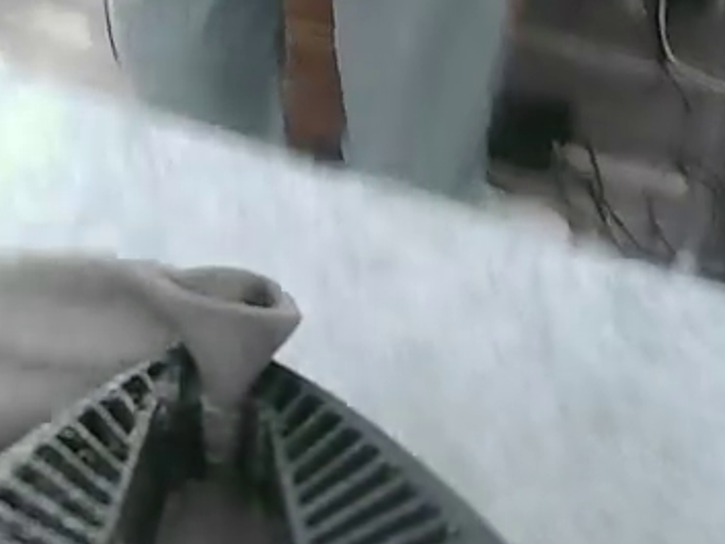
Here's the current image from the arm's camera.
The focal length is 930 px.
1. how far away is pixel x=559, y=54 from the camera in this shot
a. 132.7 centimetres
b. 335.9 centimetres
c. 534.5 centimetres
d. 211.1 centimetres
a
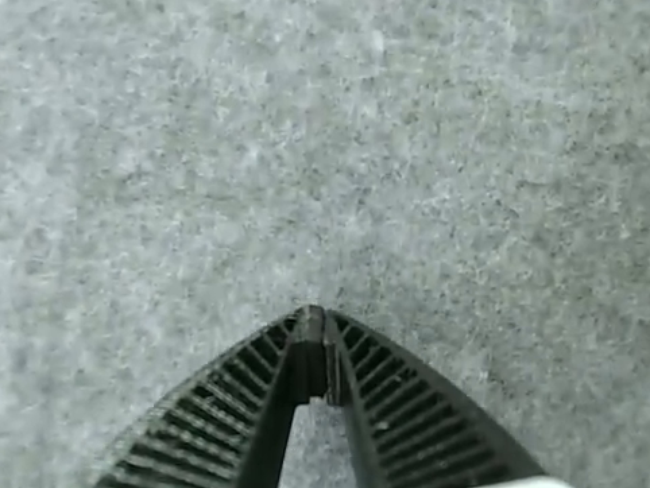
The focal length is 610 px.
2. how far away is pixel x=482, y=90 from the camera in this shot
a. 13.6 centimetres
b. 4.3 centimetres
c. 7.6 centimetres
a
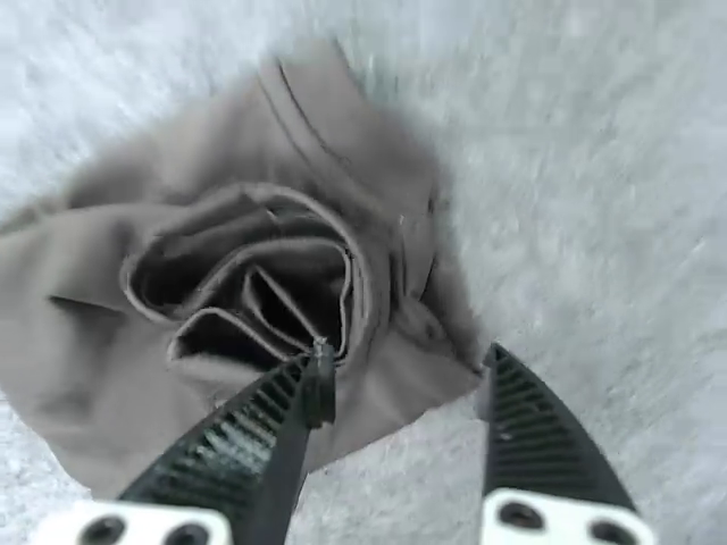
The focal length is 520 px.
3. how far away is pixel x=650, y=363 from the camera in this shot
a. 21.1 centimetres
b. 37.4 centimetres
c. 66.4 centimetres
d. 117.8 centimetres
a
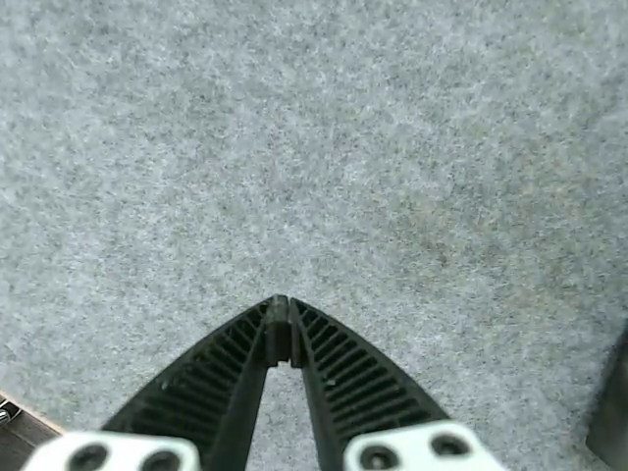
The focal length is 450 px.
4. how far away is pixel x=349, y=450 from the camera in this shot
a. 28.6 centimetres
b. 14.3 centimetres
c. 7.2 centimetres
c
